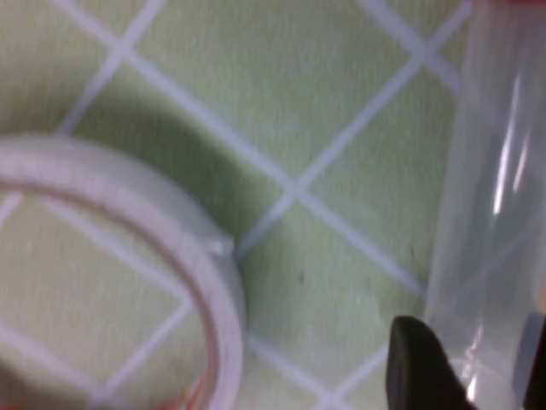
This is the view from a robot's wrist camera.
Give me the depth of the surface at (154, 319).
[A] 12.9 cm
[B] 8.9 cm
A
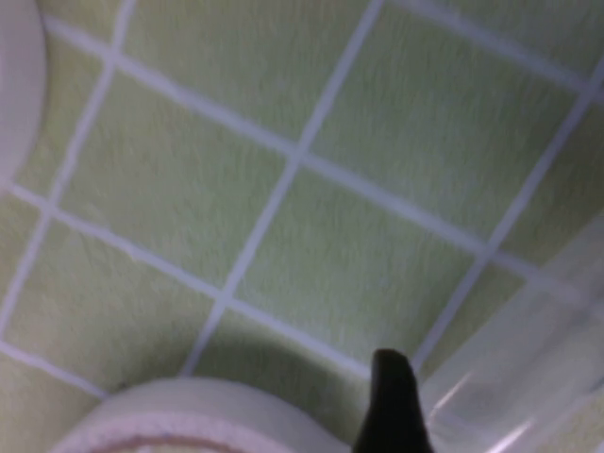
Give me the depth of the surface at (48, 306).
[A] 14.0 cm
[B] 7.8 cm
[C] 25.0 cm
A
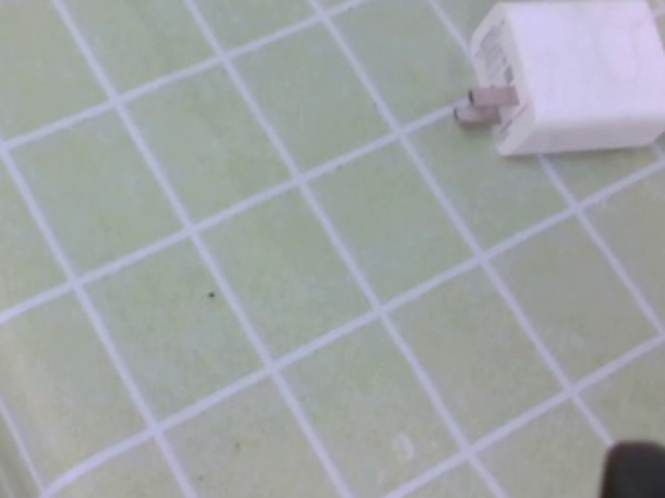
Give me the depth of the surface at (122, 108).
[A] 63.0 cm
[B] 110.4 cm
[C] 35.9 cm
[D] 20.5 cm
C
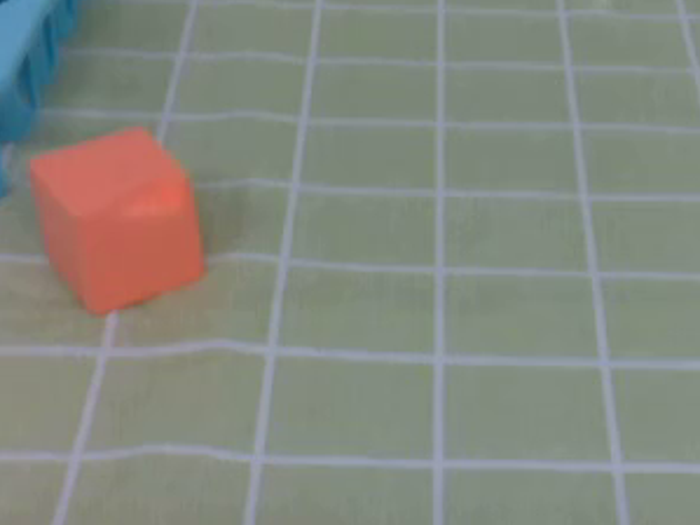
Give me the depth of the surface at (476, 462).
[A] 171.4 cm
[B] 79.5 cm
[C] 369.6 cm
[D] 36.9 cm
D
